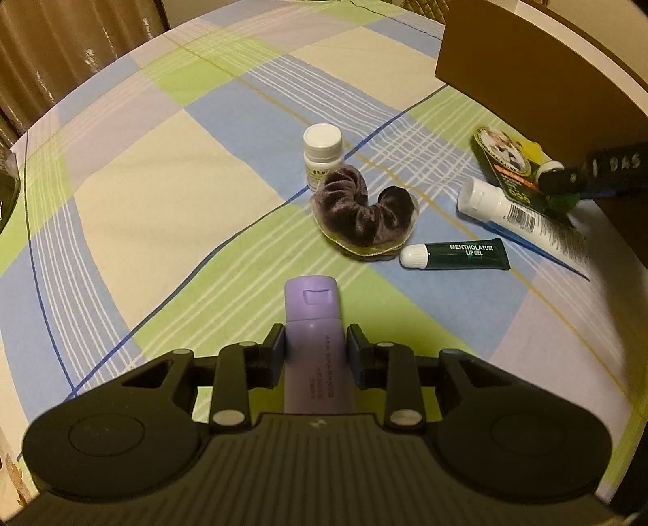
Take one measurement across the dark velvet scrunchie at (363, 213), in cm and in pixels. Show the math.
Actual size ≈ 5.6 cm
Edges: (317, 190), (407, 229)
Size in the image = sqrt((407 - 317)^2 + (229 - 190)^2) = 98 px
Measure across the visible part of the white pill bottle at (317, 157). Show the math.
Actual size ≈ 2.6 cm
Edges: (303, 158), (343, 156)
Size in the image = sqrt((343 - 303)^2 + (158 - 156)^2) = 40 px
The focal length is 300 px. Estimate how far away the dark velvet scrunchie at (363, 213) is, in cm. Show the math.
Distance from the camera = focal length * actual size / size in the image = 300 * 5.6 / 98 = 17.1 cm
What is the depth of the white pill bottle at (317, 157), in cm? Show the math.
Distance from the camera = focal length * actual size / size in the image = 300 * 2.6 / 40 = 19.5 cm
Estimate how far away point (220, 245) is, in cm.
19.8
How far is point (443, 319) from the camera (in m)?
0.174
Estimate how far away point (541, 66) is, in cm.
17.6
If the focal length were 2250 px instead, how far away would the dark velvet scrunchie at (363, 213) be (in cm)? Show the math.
Distance from the camera = focal length * actual size / size in the image = 2250 * 5.6 / 98 = 128.6 cm
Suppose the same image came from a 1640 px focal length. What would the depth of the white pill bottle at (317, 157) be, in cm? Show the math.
Distance from the camera = focal length * actual size / size in the image = 1640 * 2.6 / 40 = 106.6 cm
